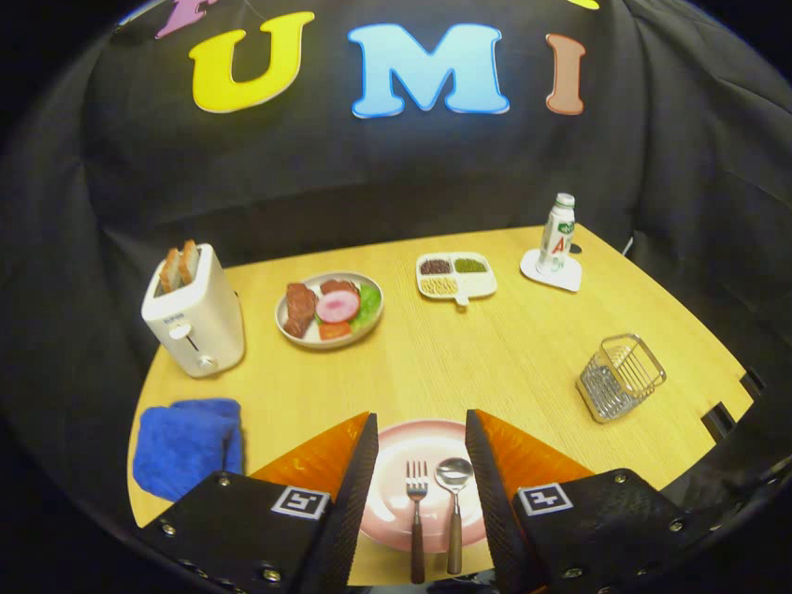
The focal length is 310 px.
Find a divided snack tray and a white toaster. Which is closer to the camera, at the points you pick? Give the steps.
Divided snack tray: at (455, 285), depth ≈ 58.3 cm
White toaster: at (194, 313), depth ≈ 31.2 cm
Compare the depths: 31.2 < 58.3
Closer: white toaster
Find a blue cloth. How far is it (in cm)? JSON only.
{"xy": [189, 438], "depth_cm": 24.3}
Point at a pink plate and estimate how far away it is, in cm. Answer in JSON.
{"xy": [418, 440], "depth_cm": 31.9}
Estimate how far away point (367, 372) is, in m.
0.42
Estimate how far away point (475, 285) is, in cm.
58.6
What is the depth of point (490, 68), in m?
0.51
